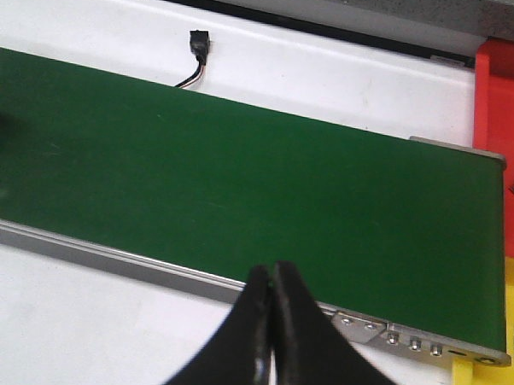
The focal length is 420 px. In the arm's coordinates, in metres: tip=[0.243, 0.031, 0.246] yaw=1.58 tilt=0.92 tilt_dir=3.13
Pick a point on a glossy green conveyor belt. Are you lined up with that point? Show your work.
Glossy green conveyor belt: at (181, 177)
Spot straight below the gripper: (273, 379)
Error right in the image ≈ -0.069 m
Error up in the image ≈ 0.139 m
Image right, in the arm's axes = (cos(yaw), sin(yaw)) = (cos(1.58), sin(1.58)) = (-0.009, 1.000)
Image up, in the arm's axes = (-sin(yaw), cos(yaw)) = (-1.000, -0.009)
Move = error right · image right + error up · image up = -0.069 · (-0.009, 1.000) + 0.139 · (-1.000, -0.009) = (-0.138, -0.070) m
Target = tip + move = (0.243, 0.031) + (-0.138, -0.070) = (0.105, -0.039) m
Distance to move = √((-0.138)² + (-0.070)²) = 0.155 m
Lined up (within 0.02 m)? 0.155 ≥ 0.02, so no
